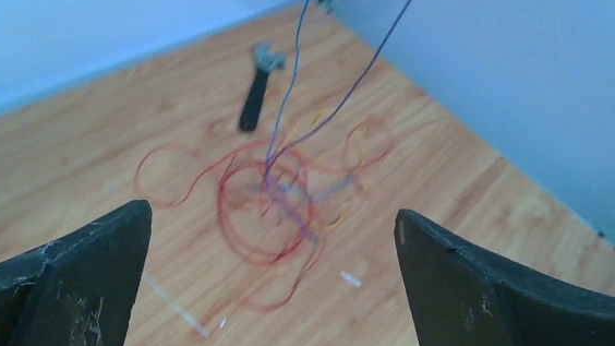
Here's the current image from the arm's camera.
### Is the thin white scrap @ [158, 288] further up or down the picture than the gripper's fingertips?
Down

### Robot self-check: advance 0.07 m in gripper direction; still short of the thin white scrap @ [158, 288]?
Yes

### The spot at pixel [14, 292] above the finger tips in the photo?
No

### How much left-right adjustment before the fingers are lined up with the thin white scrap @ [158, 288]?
11.7 cm left

